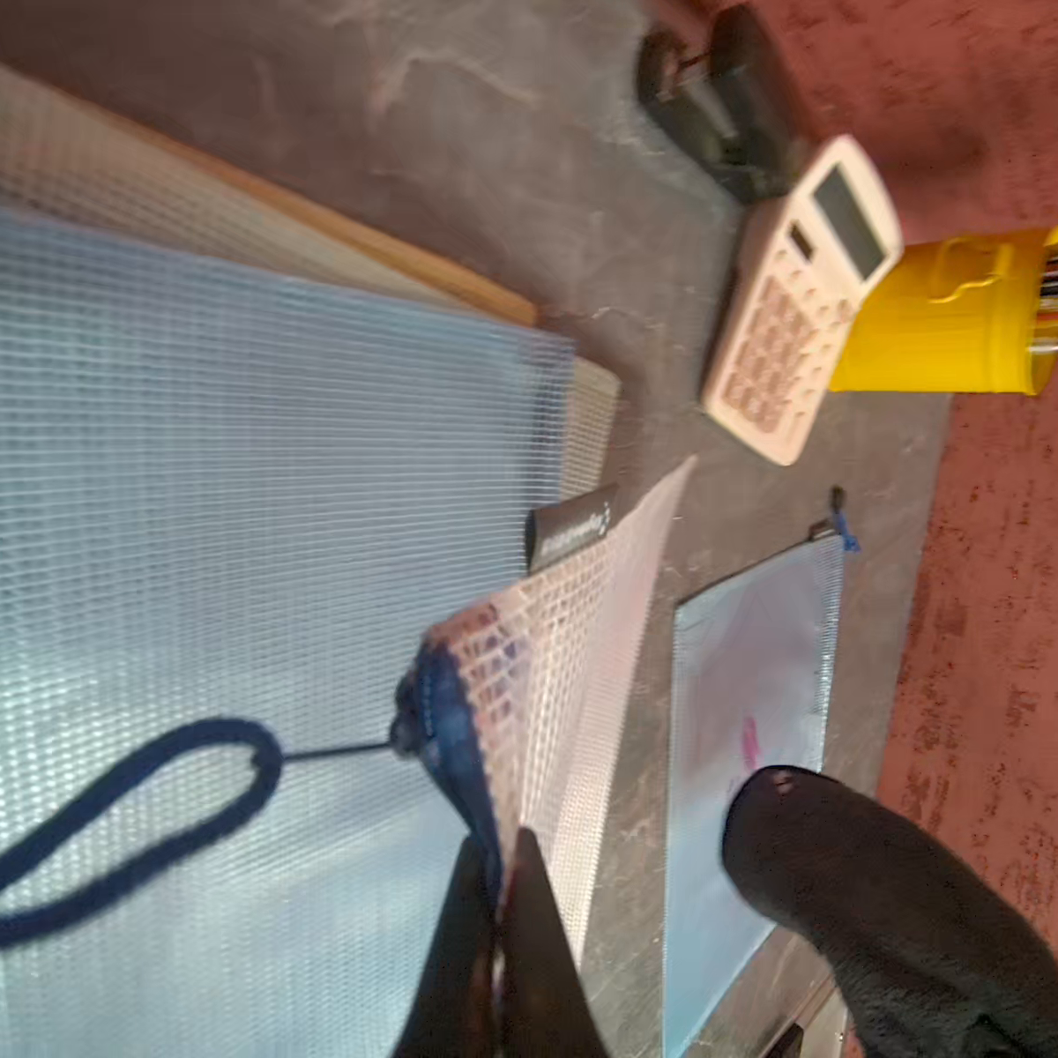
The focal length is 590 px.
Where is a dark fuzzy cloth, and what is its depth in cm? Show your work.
Location: (953, 982)
Edge pixels: (837, 982), (976, 875)
Apparent size = √((976 - 837)² + (982 - 875)²) = 175 px
Physical size ≈ 8.5 cm
Distance from the camera = focal length · physical size / apparent size = 590 · 8.5 / 175 = 28.7 cm
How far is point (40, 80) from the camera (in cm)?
13.5
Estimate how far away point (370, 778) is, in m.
0.23
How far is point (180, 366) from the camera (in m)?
0.16
